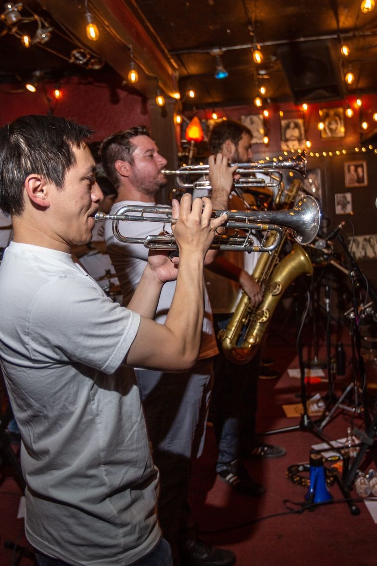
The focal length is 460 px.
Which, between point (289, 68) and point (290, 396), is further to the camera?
point (289, 68)

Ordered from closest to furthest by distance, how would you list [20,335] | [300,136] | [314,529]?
[20,335], [314,529], [300,136]

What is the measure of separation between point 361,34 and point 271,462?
6.02m

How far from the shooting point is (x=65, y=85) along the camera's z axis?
22.2 ft

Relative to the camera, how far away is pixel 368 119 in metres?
9.30

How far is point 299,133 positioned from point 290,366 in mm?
5155

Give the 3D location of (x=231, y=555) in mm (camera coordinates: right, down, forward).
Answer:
(239, 1559, 2849)

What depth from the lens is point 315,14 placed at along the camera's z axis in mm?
5920

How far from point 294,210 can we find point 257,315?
5.14 ft

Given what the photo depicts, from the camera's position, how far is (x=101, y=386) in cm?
134

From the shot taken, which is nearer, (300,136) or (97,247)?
(97,247)

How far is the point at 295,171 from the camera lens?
2842 mm

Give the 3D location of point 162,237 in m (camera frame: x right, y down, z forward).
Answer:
(-0.11, -0.19, 1.92)

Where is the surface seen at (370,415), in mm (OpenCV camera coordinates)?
(1448, 1048, 3907)

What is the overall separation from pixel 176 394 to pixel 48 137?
1.48m

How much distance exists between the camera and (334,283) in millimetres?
7960

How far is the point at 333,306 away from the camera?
8676 mm

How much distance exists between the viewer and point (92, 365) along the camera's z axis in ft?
3.99

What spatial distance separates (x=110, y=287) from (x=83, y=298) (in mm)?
3230

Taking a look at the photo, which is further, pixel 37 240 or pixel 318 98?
pixel 318 98

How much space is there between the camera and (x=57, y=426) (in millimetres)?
1313

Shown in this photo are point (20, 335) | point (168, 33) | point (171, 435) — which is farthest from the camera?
point (168, 33)

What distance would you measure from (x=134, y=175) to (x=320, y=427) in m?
3.09
